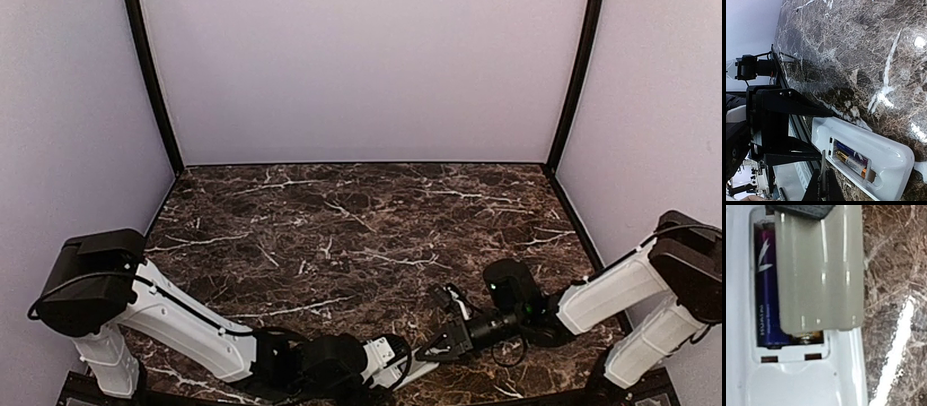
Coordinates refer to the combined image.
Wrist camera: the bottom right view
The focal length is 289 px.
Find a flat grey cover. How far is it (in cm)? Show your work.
Pixel: (818, 273)
Opposite edges: (776, 259), (863, 255)
Apparent span = sqrt((863 - 776)**2 + (259 - 255)**2) = 87 px
Actual span ~ 2.3 cm
Distance = focal length * actual span / apparent span = 289 * 2.3 / 87 = 7.6 cm
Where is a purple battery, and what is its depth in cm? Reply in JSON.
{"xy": [768, 294], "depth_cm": 9.6}
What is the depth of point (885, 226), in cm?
12.8
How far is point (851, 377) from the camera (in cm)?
8.7
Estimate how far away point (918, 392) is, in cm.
10.2
